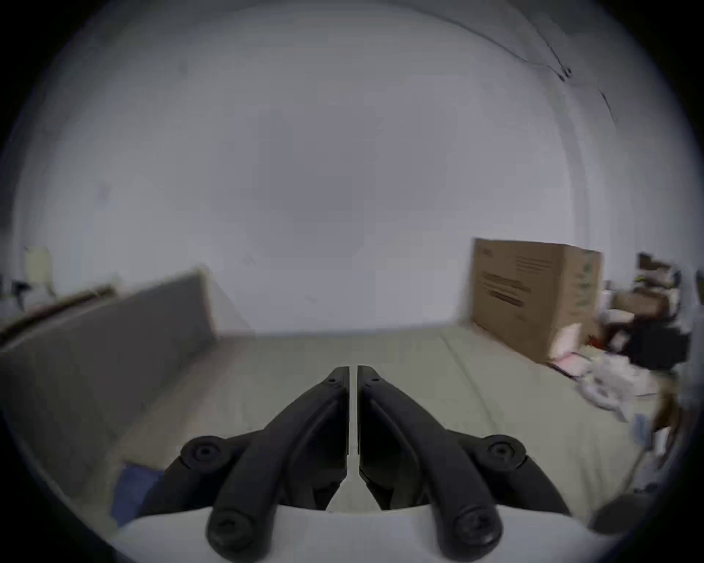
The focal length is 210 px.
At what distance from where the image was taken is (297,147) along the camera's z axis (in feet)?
2.94

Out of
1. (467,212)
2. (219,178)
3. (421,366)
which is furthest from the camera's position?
(467,212)

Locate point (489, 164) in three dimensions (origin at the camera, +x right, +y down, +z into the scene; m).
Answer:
(0.879, -0.757, 1.007)

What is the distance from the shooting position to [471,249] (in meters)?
1.10

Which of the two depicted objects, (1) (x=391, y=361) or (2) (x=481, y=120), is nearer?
(1) (x=391, y=361)

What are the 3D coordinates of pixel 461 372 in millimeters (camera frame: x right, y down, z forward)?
(405, 333, 659)

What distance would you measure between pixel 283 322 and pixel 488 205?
139.8cm

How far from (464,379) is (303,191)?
3.505 feet

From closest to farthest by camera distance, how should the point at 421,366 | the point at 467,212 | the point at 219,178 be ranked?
the point at 421,366
the point at 219,178
the point at 467,212

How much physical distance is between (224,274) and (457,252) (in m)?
1.30

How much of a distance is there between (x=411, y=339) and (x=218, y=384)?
86.1 cm

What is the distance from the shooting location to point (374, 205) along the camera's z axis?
1.00m

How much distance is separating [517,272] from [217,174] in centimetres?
158.9

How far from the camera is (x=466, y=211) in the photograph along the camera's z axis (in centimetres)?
105.6

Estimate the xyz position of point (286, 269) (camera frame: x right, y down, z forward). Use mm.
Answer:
(-331, -67, 1014)

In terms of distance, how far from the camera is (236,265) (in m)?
0.98

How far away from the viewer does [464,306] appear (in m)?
1.16

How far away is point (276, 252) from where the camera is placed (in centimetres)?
99.3

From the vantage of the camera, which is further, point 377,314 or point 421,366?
point 377,314

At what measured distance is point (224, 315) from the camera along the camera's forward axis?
1.02 m

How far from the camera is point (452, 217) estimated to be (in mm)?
1054

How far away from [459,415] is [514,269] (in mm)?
721
